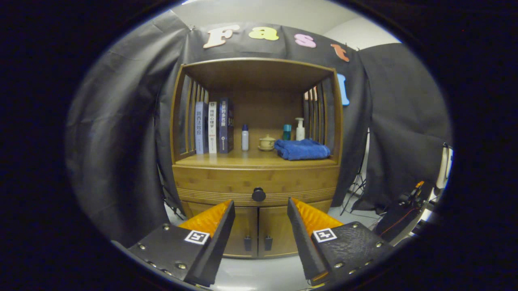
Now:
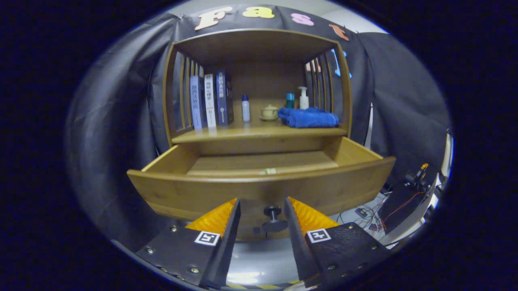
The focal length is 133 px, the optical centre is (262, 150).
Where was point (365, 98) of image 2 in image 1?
[361, 124]
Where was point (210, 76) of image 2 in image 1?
[214, 103]
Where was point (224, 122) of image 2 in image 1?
[224, 150]
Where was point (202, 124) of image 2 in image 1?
[203, 150]
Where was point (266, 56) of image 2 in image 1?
[267, 86]
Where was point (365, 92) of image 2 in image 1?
[361, 118]
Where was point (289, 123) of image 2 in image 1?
[283, 155]
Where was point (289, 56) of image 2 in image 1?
[289, 87]
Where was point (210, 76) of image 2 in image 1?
[214, 104]
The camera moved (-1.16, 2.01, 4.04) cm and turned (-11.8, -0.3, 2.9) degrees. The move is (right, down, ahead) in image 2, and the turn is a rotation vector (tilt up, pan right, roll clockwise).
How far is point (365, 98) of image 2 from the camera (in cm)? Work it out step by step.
Match in image 1: (361, 124)
Lens distortion: too large to triangulate
Depth by eye ≈ 71.7 cm
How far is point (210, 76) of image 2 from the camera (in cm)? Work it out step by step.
Match in image 1: (214, 104)
Lens distortion: too large to triangulate
Depth by eye ≈ 41.5 cm
